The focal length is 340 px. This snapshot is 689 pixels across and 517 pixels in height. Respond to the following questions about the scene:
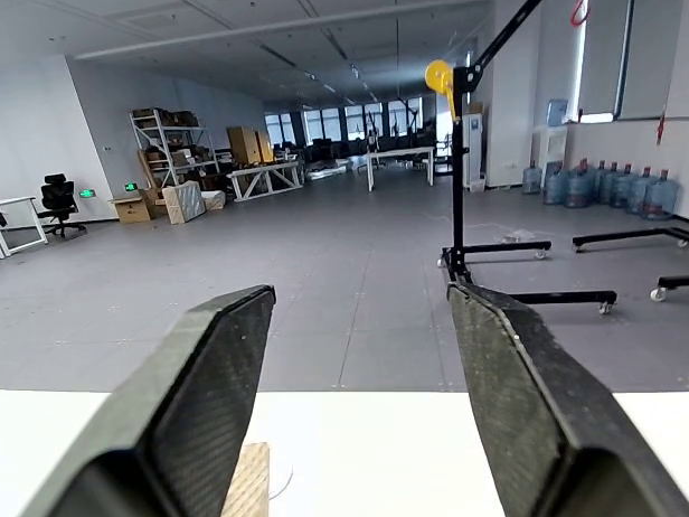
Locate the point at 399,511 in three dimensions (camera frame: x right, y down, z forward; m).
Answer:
(0.054, 0.248, 0.319)

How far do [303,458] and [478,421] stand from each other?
37.6cm

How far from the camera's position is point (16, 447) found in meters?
0.458

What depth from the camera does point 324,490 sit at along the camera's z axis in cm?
34.9

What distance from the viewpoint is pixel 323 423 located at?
434mm

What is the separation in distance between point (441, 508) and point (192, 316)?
1.181 ft

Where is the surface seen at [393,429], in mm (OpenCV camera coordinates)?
(60, 212, 410)

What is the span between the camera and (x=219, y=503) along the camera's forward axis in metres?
0.068

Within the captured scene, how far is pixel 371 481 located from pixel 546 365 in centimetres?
36.7

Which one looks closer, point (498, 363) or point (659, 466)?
point (659, 466)

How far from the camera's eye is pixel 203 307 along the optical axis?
0.250 feet

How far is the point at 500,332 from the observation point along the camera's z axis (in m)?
0.067

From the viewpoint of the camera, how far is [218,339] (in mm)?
68

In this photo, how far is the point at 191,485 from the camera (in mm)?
59

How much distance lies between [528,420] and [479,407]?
0.073 ft

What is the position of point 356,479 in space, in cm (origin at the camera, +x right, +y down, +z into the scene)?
(1.3, 24.0, 35.6)

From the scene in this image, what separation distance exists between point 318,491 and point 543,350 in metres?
0.376

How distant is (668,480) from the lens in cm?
4.2

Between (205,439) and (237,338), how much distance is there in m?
0.021
